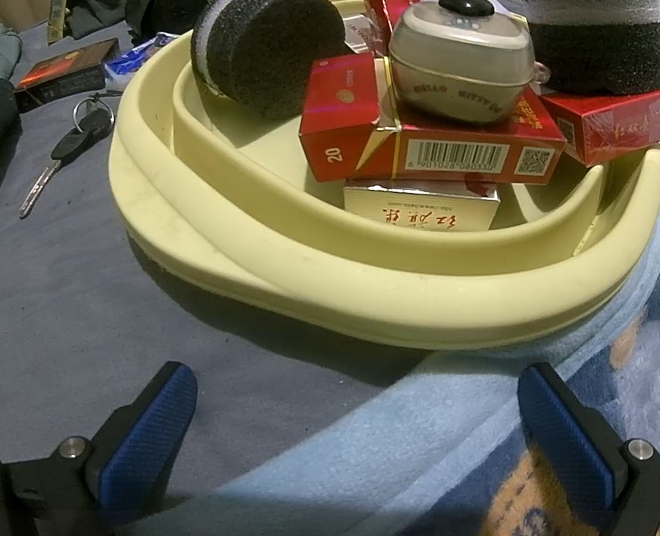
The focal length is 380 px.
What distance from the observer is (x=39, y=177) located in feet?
0.57

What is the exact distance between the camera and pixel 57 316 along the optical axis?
0.12 meters

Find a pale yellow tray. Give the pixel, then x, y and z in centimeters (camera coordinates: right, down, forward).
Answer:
[360, 309], at (0.7, 0.9, 8.6)

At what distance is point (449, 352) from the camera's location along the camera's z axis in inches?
4.07

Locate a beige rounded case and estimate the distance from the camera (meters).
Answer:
[460, 60], 0.091 meters

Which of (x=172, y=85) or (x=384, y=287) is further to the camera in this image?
(x=172, y=85)

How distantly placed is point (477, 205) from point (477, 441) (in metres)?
0.08

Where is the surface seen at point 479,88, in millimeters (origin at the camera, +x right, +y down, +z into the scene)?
(43, -52, 96)

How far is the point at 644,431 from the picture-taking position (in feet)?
0.29

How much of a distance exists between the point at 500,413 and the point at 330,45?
0.17 metres

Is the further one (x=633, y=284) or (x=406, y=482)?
(x=633, y=284)

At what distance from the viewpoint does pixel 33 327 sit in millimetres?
121

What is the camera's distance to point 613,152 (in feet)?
0.39

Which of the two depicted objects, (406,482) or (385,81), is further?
(385,81)

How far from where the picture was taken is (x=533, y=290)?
0.274 ft

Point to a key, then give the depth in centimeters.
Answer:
[61, 154], 17.7 centimeters

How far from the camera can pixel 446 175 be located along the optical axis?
0.12 m

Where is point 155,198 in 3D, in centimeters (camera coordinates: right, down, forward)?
(-5.6, -2.2, 11.3)

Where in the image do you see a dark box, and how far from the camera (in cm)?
(61, 76), 21.5 cm

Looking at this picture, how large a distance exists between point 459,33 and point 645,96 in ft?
0.30

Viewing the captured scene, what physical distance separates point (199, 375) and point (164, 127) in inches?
4.70
